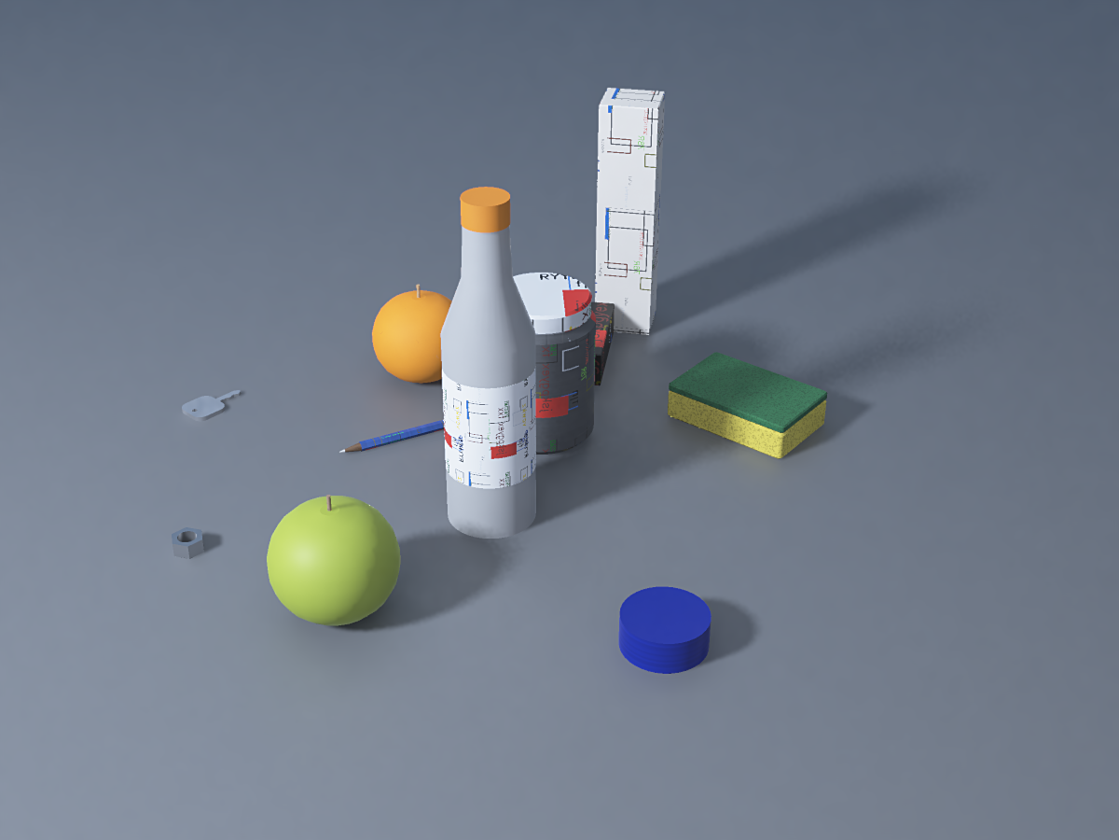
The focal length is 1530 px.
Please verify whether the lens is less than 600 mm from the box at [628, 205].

no

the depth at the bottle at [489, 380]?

953 mm

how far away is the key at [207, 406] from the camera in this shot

1153 mm

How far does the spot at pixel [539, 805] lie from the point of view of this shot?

811 mm

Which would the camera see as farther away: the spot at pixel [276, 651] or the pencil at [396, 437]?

the pencil at [396, 437]

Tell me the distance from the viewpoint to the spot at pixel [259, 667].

904 mm

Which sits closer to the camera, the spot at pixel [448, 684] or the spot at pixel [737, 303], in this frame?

the spot at pixel [448, 684]

